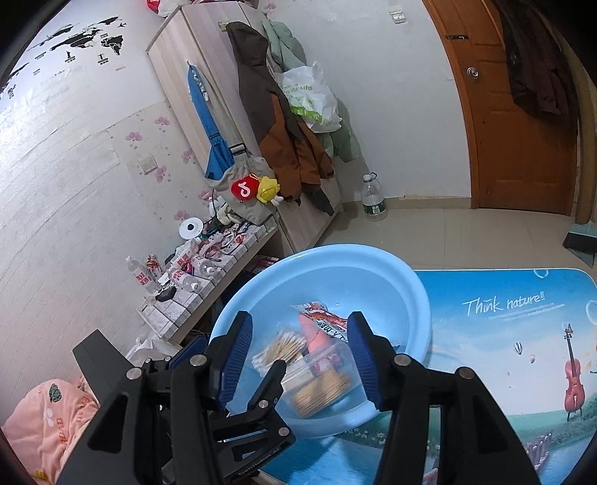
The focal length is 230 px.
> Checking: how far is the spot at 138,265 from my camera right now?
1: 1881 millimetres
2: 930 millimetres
2
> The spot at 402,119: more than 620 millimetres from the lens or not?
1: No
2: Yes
2
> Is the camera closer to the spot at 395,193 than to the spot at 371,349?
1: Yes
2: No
2
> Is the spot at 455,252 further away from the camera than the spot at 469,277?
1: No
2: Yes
2
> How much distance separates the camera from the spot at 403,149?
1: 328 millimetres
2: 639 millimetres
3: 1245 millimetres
3
